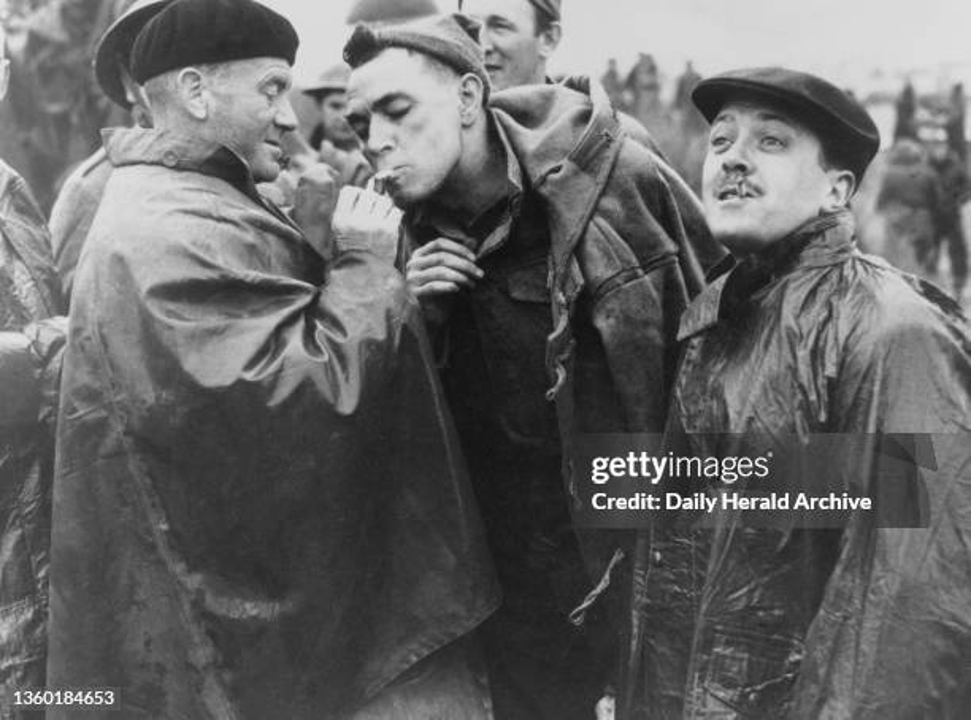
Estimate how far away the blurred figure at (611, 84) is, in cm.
441.8
